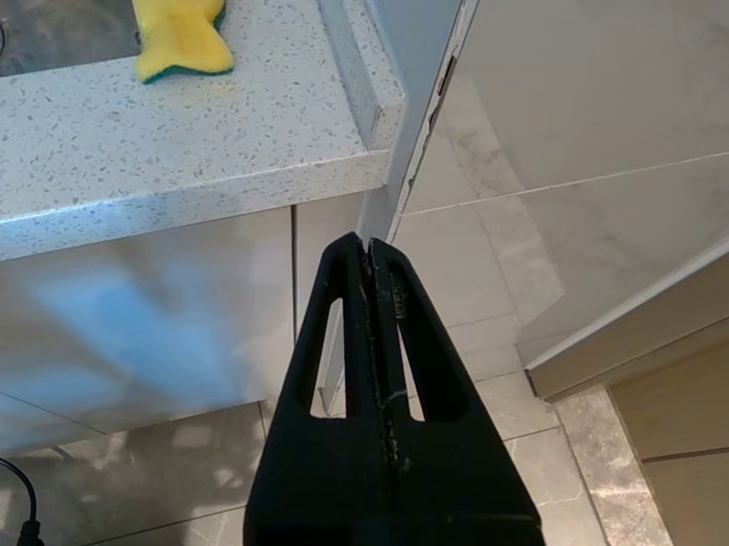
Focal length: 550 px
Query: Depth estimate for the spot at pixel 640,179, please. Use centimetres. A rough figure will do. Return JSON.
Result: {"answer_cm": 41}
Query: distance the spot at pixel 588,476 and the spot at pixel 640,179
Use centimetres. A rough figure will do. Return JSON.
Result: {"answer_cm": 70}
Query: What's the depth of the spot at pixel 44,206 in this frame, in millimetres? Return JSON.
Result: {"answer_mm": 267}
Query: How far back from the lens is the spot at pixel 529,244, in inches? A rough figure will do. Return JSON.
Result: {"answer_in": 19}
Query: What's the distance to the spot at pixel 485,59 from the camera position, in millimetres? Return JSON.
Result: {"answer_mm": 244}
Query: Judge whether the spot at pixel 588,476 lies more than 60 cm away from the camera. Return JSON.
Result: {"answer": true}
